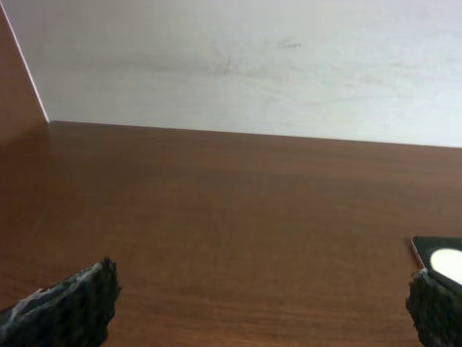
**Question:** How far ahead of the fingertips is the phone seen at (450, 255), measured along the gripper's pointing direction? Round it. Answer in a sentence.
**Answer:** The gripper's remaining advance to be level with the phone seen at (450, 255) is 0.19 m.

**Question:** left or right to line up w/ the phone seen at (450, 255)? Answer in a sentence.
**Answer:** To grasp the phone seen at (450, 255), the jaws have to slide right.

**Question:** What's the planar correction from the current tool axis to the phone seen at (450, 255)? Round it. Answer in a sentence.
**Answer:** It's 0.19 m right and 0.16 m down in the gripper's frame.

